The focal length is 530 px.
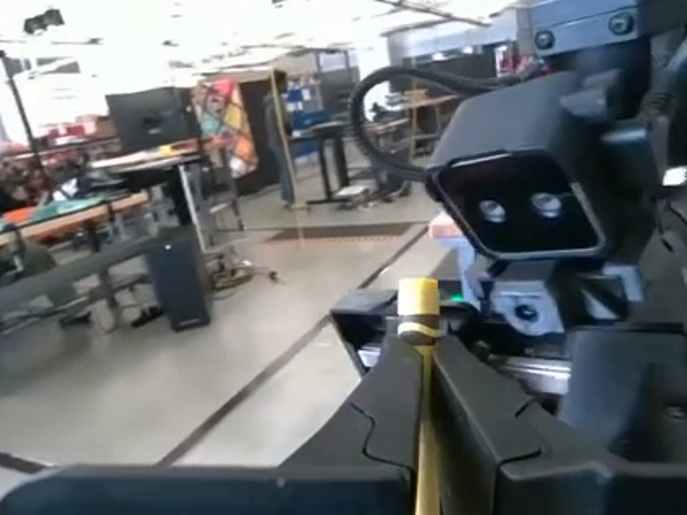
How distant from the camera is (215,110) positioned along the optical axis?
4843 mm

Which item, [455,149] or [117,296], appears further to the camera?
[117,296]

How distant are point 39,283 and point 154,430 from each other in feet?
4.496

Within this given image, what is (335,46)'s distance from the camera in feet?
16.683

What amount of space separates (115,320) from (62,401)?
3.466ft

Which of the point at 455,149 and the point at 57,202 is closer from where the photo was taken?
the point at 455,149

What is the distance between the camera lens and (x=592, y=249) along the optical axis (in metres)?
0.152

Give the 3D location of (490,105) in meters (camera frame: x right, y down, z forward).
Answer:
(0.045, -0.046, 0.158)

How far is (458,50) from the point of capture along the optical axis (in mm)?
4912

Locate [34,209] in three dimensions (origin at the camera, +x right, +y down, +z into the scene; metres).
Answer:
(-1.921, -0.300, 3.384)

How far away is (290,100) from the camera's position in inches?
210.60

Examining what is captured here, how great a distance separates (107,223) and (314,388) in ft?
6.602

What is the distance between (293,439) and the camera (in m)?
2.089

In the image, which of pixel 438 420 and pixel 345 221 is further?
pixel 345 221

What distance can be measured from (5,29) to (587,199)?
5.100 metres

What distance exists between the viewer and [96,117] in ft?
14.629

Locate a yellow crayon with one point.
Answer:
(427, 477)

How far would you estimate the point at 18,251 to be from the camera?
3.097 m
